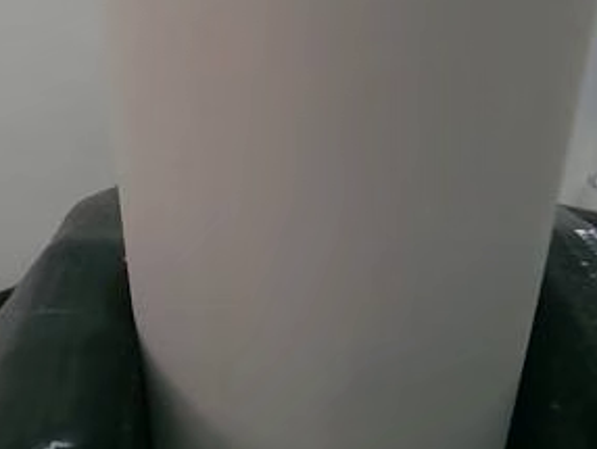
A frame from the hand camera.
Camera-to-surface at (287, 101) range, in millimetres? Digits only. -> 53
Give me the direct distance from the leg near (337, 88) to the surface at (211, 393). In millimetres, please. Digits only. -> 25
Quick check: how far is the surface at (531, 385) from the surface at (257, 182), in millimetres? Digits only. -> 30
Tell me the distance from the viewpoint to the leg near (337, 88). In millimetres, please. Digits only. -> 53
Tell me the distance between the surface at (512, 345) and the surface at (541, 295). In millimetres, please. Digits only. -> 7
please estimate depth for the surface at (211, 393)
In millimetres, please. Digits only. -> 63
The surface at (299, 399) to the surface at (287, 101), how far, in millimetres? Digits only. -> 21
